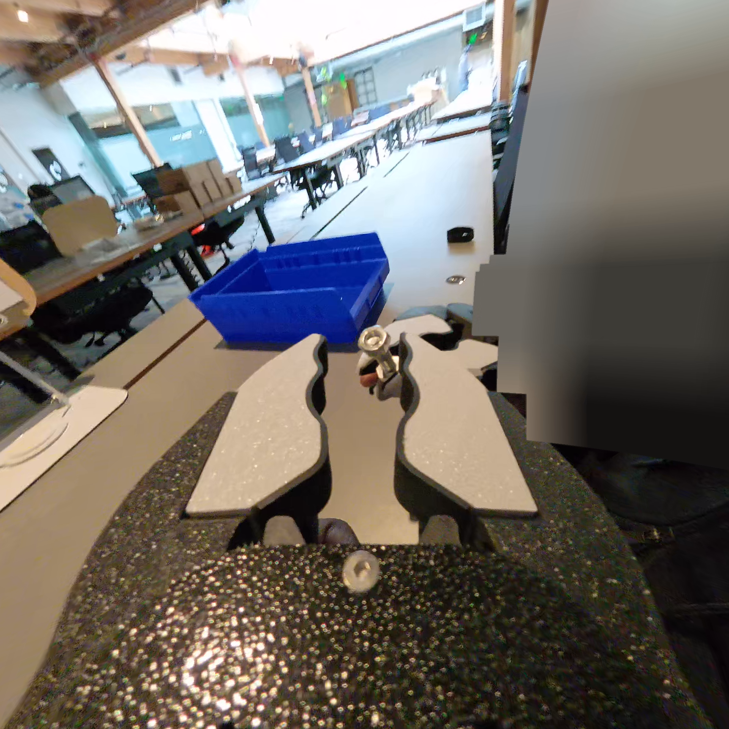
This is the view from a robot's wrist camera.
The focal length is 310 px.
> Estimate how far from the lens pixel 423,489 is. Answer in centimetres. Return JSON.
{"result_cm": 6.9}
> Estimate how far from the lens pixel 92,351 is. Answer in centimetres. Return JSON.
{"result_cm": 235.5}
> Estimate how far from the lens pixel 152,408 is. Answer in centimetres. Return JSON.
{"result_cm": 47.0}
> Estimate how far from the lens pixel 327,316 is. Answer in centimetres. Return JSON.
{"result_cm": 45.7}
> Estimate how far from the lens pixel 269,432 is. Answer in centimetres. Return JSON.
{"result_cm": 8.0}
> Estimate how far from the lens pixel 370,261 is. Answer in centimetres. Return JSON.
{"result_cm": 58.6}
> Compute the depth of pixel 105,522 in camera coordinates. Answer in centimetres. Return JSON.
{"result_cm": 33.1}
